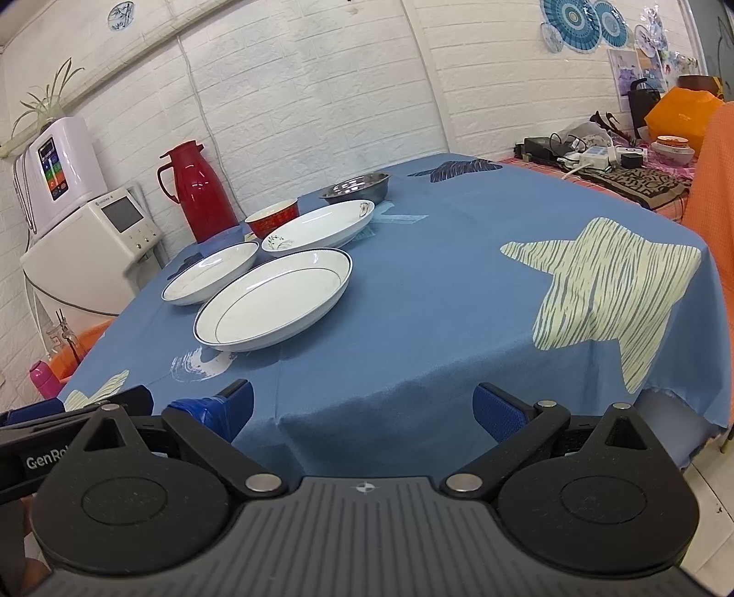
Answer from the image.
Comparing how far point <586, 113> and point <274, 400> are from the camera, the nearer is point <274, 400>.
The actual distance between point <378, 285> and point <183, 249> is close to 843 mm.
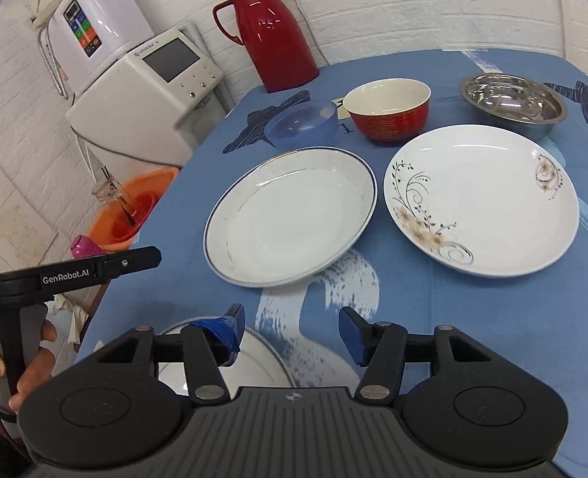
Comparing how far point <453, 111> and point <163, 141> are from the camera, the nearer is point <453, 111>.
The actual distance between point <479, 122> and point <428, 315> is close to 269 mm.
